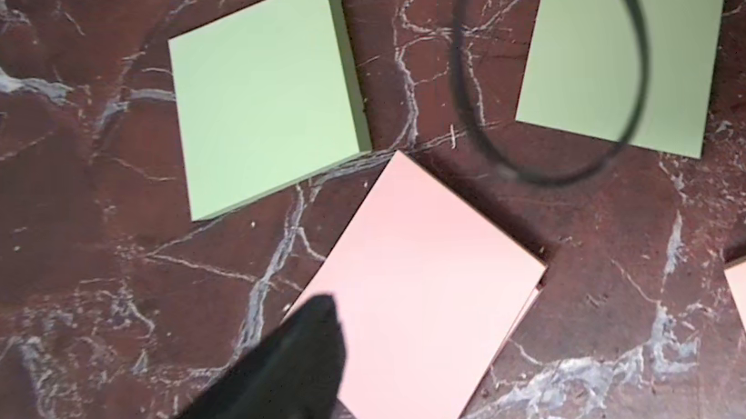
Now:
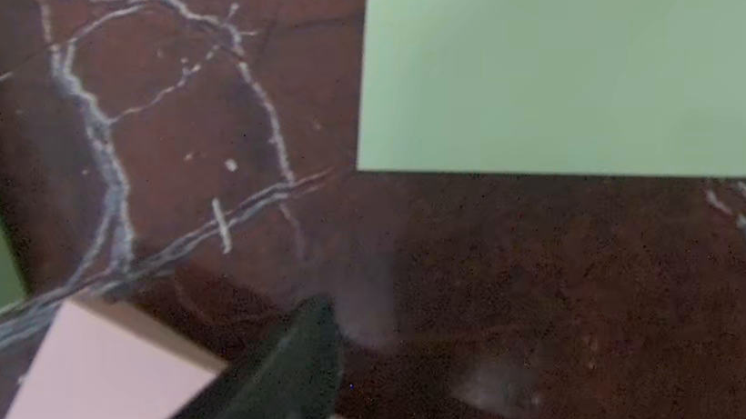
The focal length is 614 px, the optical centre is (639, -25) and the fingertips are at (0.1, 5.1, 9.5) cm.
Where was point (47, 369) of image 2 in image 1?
[387, 176]
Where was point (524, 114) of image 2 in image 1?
[586, 110]
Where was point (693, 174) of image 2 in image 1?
[653, 149]
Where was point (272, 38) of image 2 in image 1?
[484, 60]
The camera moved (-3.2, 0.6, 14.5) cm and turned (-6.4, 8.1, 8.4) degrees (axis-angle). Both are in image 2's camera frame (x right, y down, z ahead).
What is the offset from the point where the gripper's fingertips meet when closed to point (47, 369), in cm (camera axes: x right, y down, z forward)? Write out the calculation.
Match in image 1: (387, 176)
Lens distortion: small
Corrected for the turn = (387, 176) rotated by (6.4, -8.1, -8.4) degrees = (319, 155)
Disparity in x = 319 - 47 = 272 px
Pixels from centre = 319 - 639 = -320 px
Depth = (focal length × move right - pixels from centre × move ahead) / disparity = (614 × (-3.2) - (-320) × 14.5) / 272 = (-1964.8 - (-4640)) / 272 = 2675.2 / 272 = 9.8 cm
Right of the camera ≈ -9.5 cm
Down from the camera ≈ 5.9 cm
From the fingertips = (right, down, depth) - fingertips = (-9.5, 5.9, 9.8) - (0.1, 5.1, 9.5) = (-9.6, 0.8, 0.3) cm
Between the fingers? no
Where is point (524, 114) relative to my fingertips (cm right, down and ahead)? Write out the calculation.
Match in image 1: (586, 110)
Lens distortion: small, but non-square pixels can throw off triangulation
Estimated depth ≈ 11.2 cm
Right of the camera = (x - centre x) × depth / focal length = (524 - 639) × 11.2 / 614 = -2.1 cm
Down from the camera = (y - centre y) × depth / focal length = (114 - (-25)) × 11.2 / 614 = 2.5 cm
From the fingertips = (right, down, depth) - fingertips = (-2.1, 2.5, 11.2) - (0.1, 5.1, 9.5) = (-2.2, -2.6, 1.7) cm
Between the fingers? no
